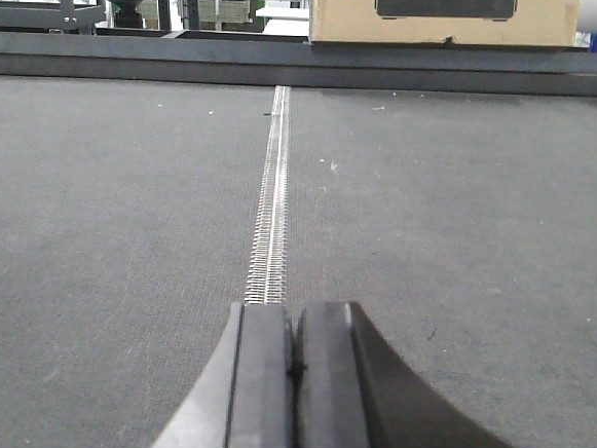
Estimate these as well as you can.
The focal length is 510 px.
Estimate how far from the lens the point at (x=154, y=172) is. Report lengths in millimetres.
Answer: ~571 millimeters
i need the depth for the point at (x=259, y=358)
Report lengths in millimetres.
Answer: ~92 millimeters
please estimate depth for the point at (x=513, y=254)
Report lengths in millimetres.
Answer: ~441 millimeters
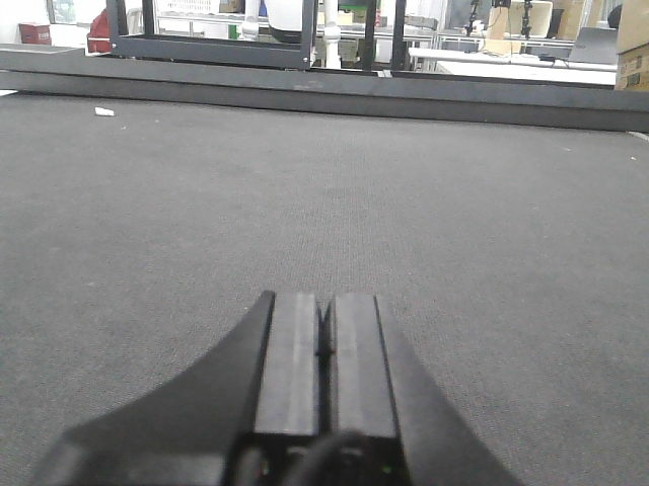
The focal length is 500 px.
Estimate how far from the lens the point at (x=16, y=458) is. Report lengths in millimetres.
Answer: ~253 millimeters
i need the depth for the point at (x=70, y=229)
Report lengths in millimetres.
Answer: ~462 millimeters
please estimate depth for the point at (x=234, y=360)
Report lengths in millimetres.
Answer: ~86 millimeters
